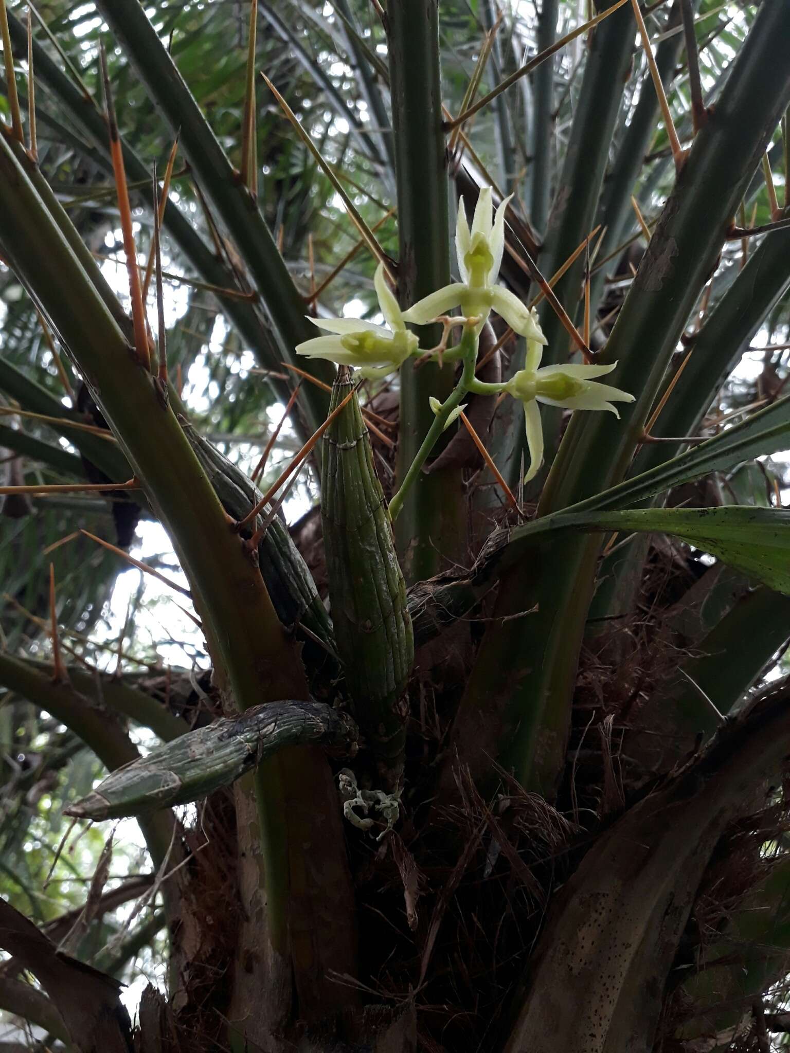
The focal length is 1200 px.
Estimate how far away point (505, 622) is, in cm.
58.9
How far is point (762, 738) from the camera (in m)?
0.522
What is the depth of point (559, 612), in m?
0.584
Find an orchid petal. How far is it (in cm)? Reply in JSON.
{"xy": [592, 398], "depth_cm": 48.7}
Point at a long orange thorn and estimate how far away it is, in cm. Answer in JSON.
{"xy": [125, 225], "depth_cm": 46.1}
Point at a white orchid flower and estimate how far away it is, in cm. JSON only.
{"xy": [478, 275], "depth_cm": 46.8}
